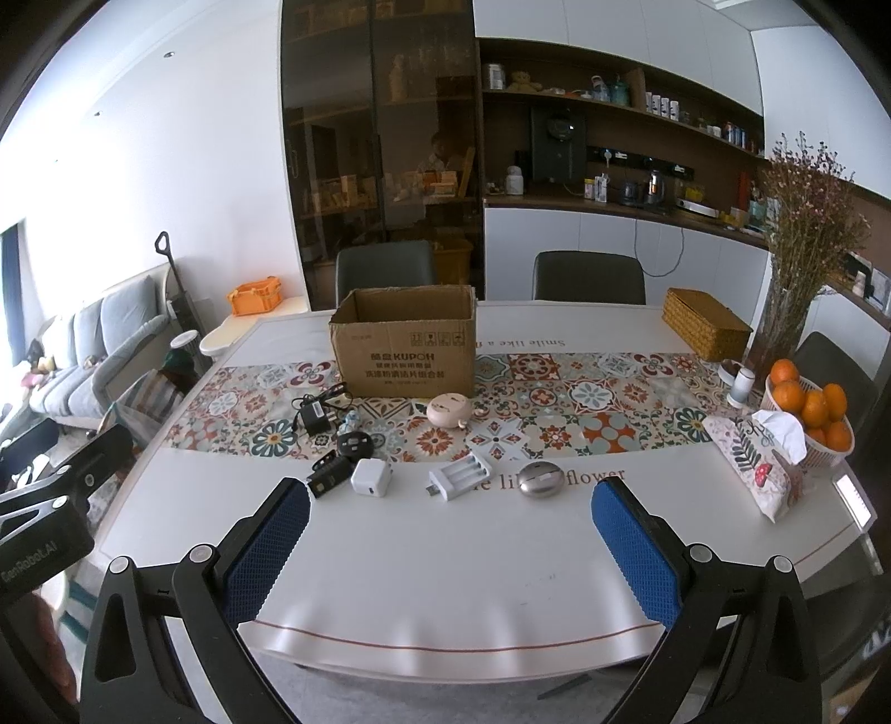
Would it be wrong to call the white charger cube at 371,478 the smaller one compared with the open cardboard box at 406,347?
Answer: no
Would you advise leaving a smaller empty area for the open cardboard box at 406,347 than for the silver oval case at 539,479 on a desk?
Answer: no
